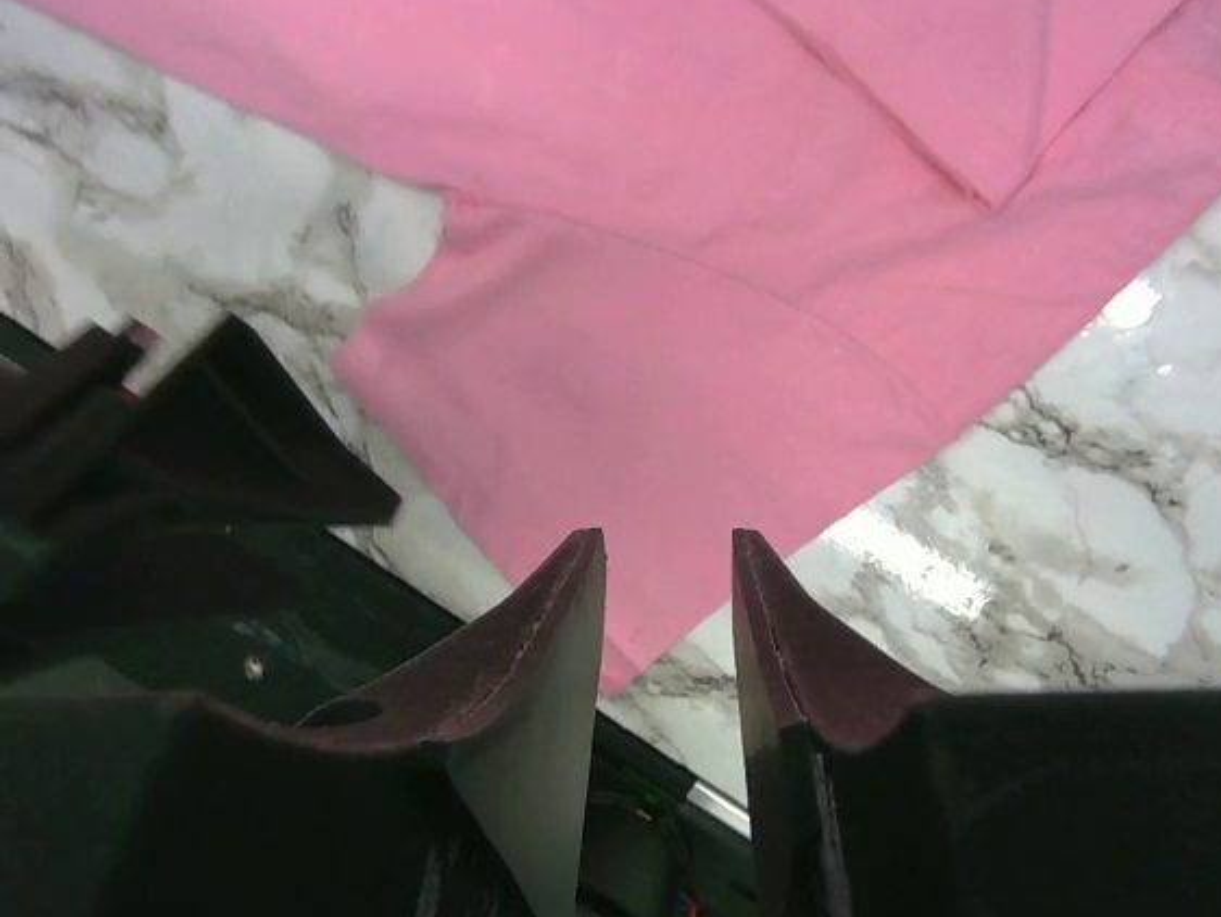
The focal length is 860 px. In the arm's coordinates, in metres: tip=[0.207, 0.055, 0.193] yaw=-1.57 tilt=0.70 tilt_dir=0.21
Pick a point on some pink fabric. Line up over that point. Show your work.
Pink fabric: at (794, 177)
Where the gripper would land: (767, 397)
Gap right in the picture ≈ 0.009 m
Gap up in the picture ≈ 0.080 m
Picture right, in the arm's axes = (cos(yaw), sin(yaw)) = (cos(-1.57), sin(-1.57)) = (0.001, -1.000)
Picture up, in the arm's axes = (-sin(yaw), cos(yaw)) = (1.000, 0.001)
Move = gap right × picture right + gap up × picture up = 0.009 × (0.001, -1.000) + 0.080 × (1.000, 0.001) = (0.080, -0.009) m
Target = tip + move = (0.207, 0.055) + (0.080, -0.009) = (0.287, 0.046) m
Length of the move = √(0.080² + (-0.009)²) = 0.081 m
Lined up before the move (within 0.02 m)? 0.081 ≥ 0.02, so no
